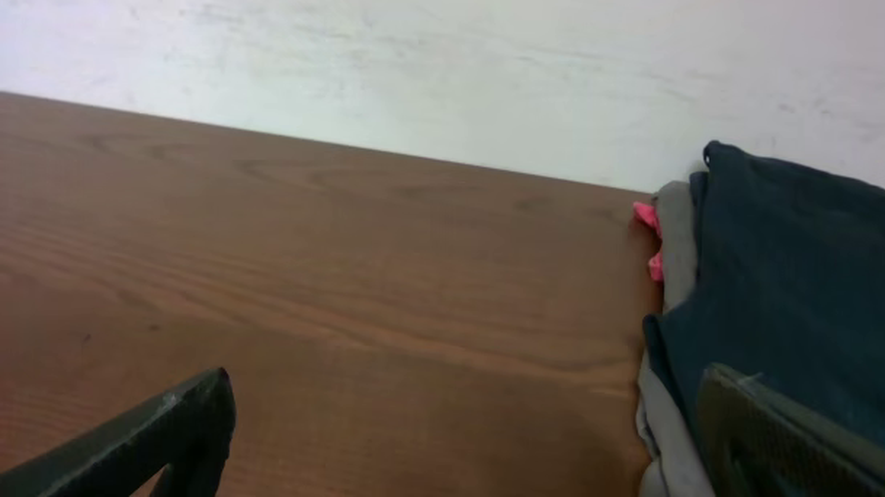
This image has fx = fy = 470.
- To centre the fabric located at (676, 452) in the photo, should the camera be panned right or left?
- Right.
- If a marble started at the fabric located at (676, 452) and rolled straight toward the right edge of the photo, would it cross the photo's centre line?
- No.
